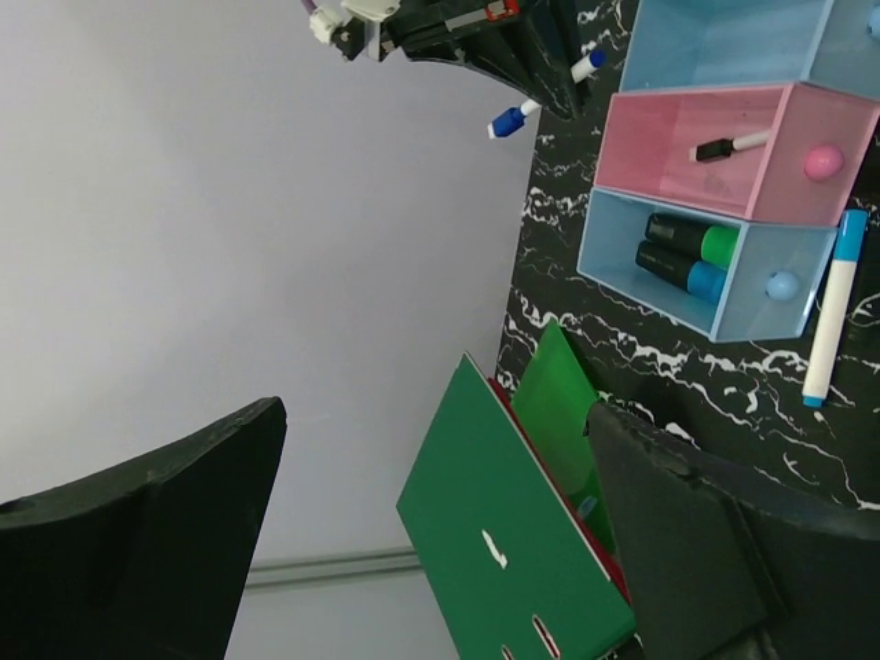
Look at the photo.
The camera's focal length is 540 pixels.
- Is the pink bin at (762, 184) leftwards compared to the claw?
A) No B) Yes
- A)
- Exercise: find the lateral displacement from the fingertips to the light blue bin at (747, 315).
A) left by 19.1 centimeters B) right by 19.1 centimeters
- B)
